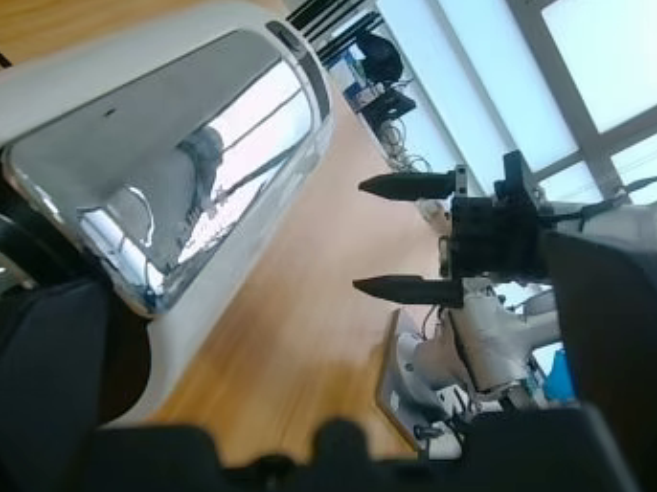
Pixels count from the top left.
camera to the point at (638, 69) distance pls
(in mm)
2472 millimeters
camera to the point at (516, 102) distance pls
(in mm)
2624 millimeters
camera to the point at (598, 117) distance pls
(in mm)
2567 millimeters
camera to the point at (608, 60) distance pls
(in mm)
2488 millimeters
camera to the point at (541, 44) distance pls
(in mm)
2521 millimeters
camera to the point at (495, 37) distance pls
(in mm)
2552 millimeters
